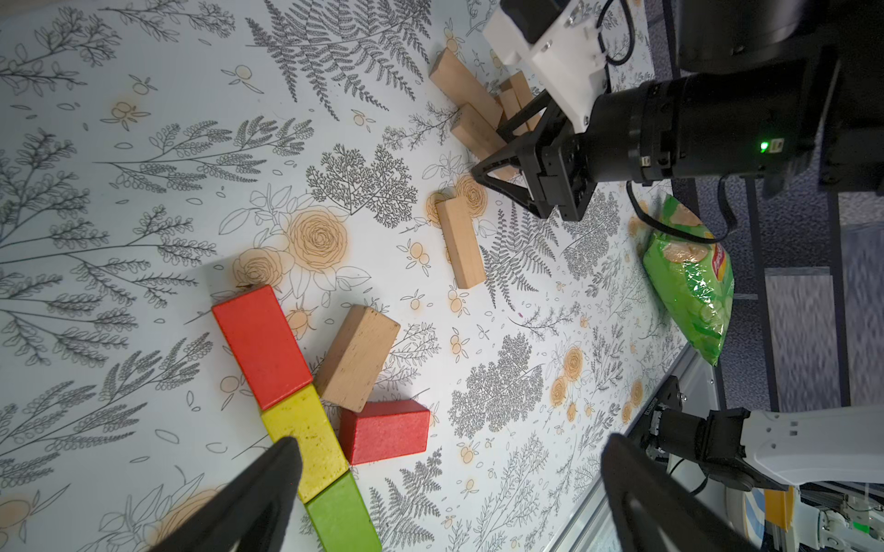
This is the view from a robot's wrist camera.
Planning a pinch grasp on the plain wooden block located at column 357, row 353: how wide is it?
Best guess: 38 mm.

length the red block located at column 259, row 336 please
58 mm.

How far is the green block located at column 339, row 514 located from the plain wooden block located at column 357, row 353?
It comes to 92 mm.

how far is the yellow block located at column 296, row 416 from the red block located at column 259, row 336 in real life
They're about 49 mm apart.

